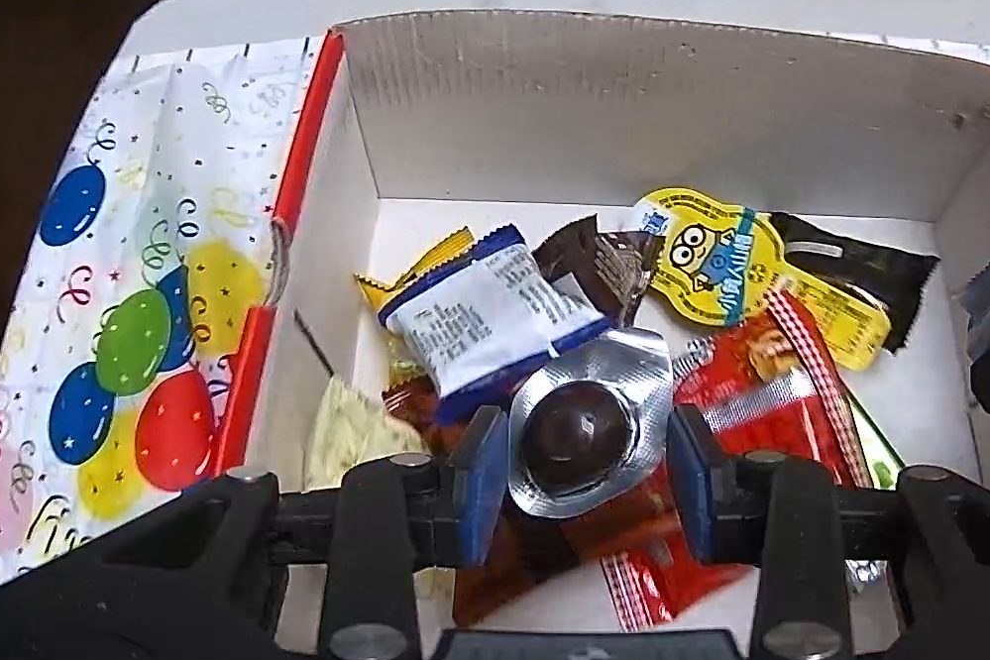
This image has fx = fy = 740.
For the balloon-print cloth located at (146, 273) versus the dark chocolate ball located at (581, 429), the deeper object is the balloon-print cloth.
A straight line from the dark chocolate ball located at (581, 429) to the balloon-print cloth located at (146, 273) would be 26 centimetres long.
